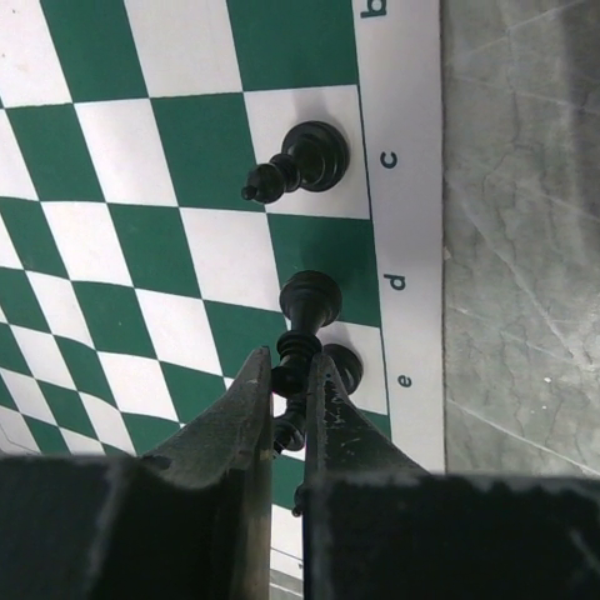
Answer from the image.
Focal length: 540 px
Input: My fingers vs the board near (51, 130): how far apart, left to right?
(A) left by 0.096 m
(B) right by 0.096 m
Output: A
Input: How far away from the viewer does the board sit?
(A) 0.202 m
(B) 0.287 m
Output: A
